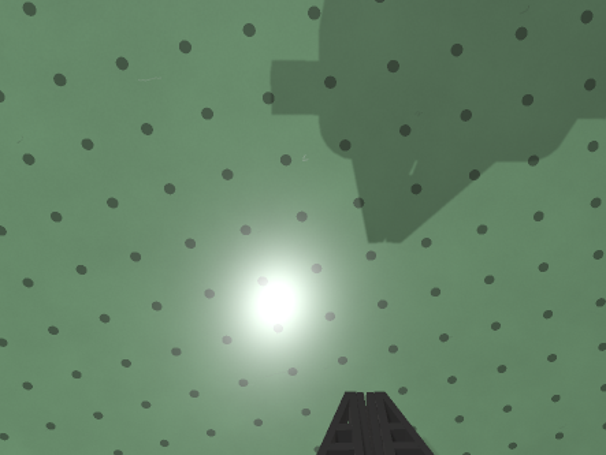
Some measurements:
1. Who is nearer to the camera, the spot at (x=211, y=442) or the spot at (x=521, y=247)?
Measured from the camera, the closer of the spot at (x=211, y=442) and the spot at (x=521, y=247) is the spot at (x=521, y=247).
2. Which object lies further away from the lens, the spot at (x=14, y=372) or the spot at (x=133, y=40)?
Between the spot at (x=133, y=40) and the spot at (x=14, y=372), the one that lies farther from the camera is the spot at (x=14, y=372).
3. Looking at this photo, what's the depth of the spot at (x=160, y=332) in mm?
The spot at (x=160, y=332) appears at a camera distance of 188 millimetres.
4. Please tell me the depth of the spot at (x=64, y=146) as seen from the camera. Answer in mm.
The range from the camera to the spot at (x=64, y=146) is 164 millimetres.
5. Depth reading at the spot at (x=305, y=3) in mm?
In this image, the depth of the spot at (x=305, y=3) is roughly 144 millimetres.
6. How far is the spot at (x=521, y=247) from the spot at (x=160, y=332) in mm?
The straight-line distance between the spot at (x=521, y=247) and the spot at (x=160, y=332) is 158 millimetres.
